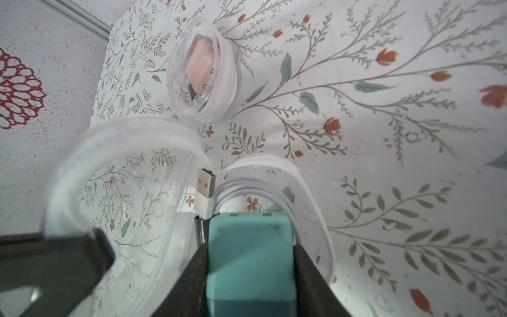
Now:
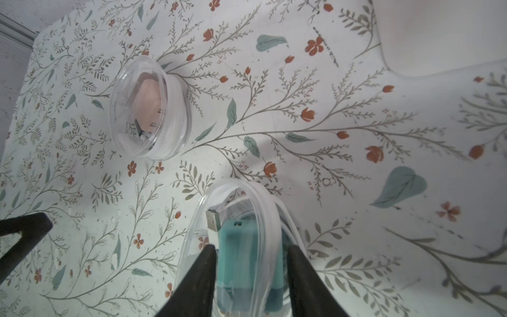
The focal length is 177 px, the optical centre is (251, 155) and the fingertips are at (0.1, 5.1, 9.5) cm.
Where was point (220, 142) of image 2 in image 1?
[272, 101]
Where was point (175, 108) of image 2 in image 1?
[226, 71]
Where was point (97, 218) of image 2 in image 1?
[155, 178]
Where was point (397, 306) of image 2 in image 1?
out of view
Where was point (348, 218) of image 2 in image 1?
[445, 183]
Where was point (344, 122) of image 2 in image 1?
[445, 60]
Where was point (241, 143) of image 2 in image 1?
[297, 99]
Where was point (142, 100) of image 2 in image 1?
[196, 63]
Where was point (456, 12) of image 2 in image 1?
out of view
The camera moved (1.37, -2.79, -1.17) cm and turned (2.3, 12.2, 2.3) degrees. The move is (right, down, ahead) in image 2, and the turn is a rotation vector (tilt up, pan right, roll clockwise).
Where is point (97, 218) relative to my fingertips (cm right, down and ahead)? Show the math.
In image 1: (155, 178)
Lens distortion: small, but non-square pixels can throw off triangulation
Depth ≈ 22.5 cm
Right of the camera ≈ -19.6 cm
Down from the camera ≈ 7.5 cm
From the fingertips = (right, down, depth) - fingertips = (-19.6, 7.5, 22.5) - (0.1, 5.1, 9.5) = (-19.7, 2.4, 13.0) cm
If I closed now, would that point be between the fingertips? no
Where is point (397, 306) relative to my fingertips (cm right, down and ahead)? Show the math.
In image 1: out of view, so can't triangulate
Depth ≈ 10.9 cm
Right of the camera ≈ 9.0 cm
Down from the camera ≈ 8.7 cm
From the fingertips = (right, down, depth) - fingertips = (9.0, 8.7, 10.9) - (0.1, 5.1, 9.5) = (8.9, 3.6, 1.4) cm
If I closed now, would that point be between the fingertips? no
